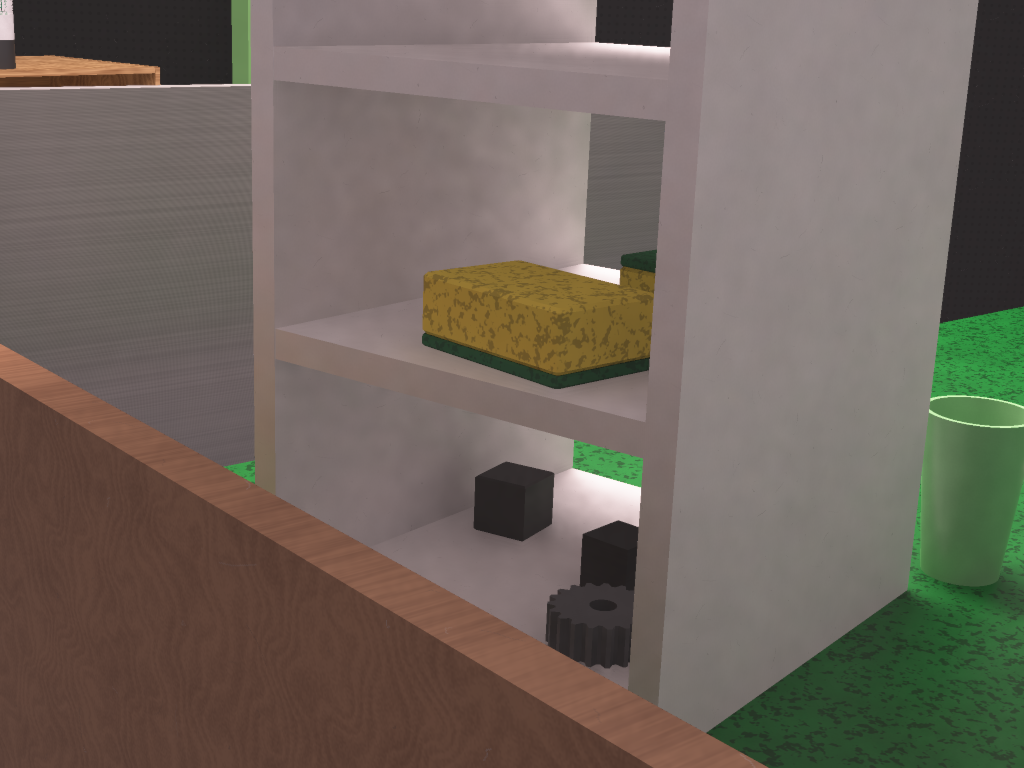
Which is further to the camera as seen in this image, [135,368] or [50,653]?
[135,368]

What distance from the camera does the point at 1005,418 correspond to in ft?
2.83

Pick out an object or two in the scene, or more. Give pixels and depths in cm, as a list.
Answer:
- cup (970, 487): 82.6 cm
- block (513, 501): 84.1 cm

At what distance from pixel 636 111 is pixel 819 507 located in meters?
0.24

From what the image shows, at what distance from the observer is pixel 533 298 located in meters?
0.66

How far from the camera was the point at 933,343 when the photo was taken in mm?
795

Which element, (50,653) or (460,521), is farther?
(460,521)

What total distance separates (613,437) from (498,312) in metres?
0.09

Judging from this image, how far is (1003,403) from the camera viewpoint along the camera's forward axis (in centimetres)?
86.3

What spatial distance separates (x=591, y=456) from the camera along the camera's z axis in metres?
1.05

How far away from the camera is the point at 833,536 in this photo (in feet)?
2.43

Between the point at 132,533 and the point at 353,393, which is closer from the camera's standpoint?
the point at 132,533

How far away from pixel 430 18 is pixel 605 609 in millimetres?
328

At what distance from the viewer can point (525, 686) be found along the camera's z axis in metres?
0.34

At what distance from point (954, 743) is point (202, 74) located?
4004 mm

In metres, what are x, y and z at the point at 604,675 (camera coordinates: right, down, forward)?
(0.044, 0.138, 0.686)

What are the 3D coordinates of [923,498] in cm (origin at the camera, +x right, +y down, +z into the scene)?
(24.3, 6.8, 85.5)

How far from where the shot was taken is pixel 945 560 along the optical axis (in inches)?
33.37
